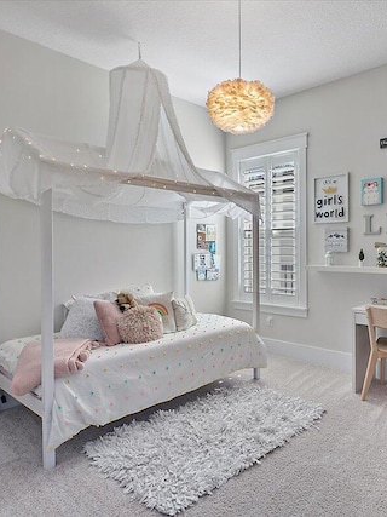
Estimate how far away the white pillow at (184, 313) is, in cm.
352.3
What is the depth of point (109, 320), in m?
3.07
